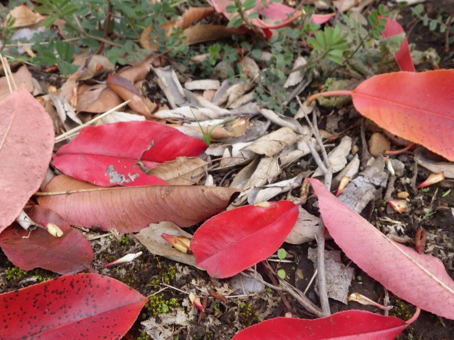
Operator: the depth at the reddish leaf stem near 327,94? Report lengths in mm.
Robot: 307
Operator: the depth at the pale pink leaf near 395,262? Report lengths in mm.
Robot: 242
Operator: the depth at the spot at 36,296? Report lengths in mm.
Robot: 224
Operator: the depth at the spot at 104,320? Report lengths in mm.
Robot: 222
